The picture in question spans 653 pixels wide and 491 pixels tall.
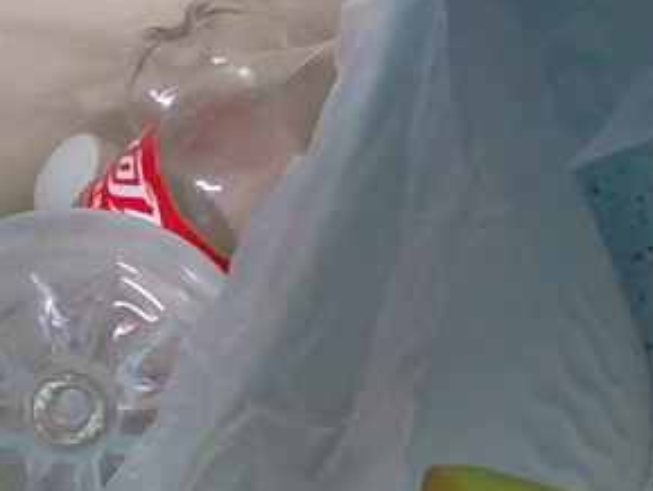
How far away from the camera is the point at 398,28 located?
0.409ft

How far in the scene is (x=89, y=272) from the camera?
15.4cm

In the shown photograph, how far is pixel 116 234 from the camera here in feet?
0.503

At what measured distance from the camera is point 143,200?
0.800 ft

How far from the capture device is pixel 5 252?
5.76 inches

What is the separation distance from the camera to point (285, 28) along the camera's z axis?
308mm

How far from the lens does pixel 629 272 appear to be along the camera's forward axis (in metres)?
0.399

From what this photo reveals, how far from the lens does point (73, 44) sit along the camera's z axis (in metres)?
0.322

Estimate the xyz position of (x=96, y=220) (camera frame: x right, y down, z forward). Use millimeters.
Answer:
(-40, -4, 151)

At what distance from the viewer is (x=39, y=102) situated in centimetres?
32.6
